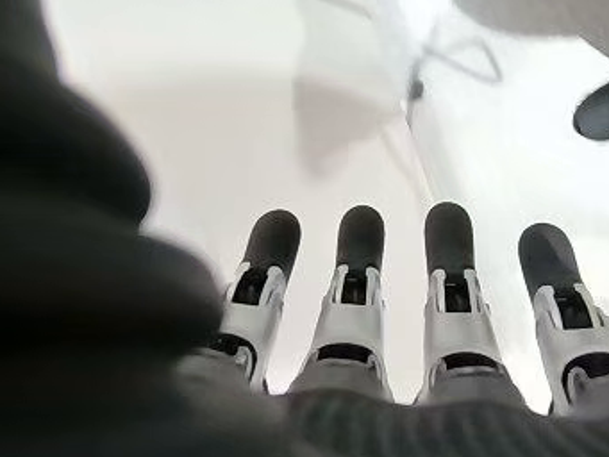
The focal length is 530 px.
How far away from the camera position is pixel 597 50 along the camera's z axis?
1.565ft

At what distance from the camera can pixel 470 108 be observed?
1.749 feet

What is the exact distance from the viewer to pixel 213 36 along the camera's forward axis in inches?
10.89

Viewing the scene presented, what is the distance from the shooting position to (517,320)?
22.29 inches

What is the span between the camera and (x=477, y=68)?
522 mm

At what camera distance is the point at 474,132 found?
0.537m

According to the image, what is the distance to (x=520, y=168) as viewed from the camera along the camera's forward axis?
0.527 meters

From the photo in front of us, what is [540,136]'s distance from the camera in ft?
1.686

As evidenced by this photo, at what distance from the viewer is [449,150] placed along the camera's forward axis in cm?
55.0
